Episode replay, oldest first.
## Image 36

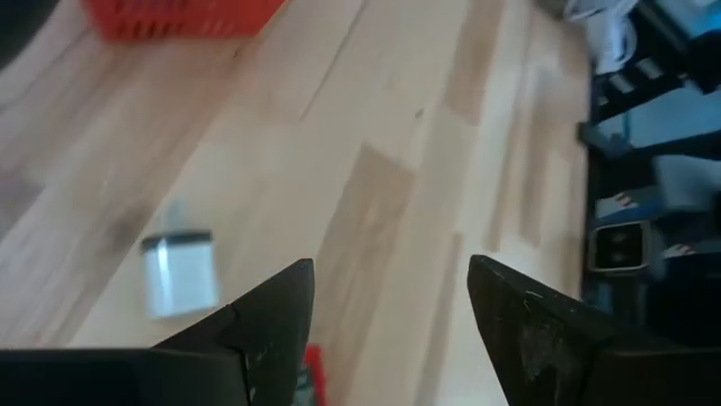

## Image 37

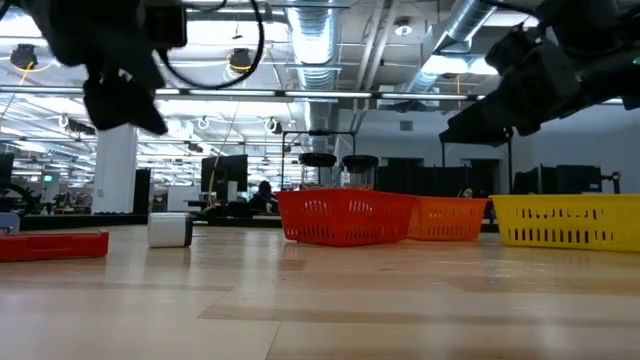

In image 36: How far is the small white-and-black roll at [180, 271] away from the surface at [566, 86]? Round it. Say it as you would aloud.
seventeen inches
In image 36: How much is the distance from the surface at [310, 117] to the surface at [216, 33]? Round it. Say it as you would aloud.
three inches
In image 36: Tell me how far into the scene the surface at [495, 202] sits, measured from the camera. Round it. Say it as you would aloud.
twelve inches
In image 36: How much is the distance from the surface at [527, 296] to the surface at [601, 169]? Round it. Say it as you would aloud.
fifteen inches
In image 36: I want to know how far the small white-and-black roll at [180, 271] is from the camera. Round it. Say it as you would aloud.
six inches
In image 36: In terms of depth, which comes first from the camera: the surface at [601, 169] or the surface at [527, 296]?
the surface at [527, 296]
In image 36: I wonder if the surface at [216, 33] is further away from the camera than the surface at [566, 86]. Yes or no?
no
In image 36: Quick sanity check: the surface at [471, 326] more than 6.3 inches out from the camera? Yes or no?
yes
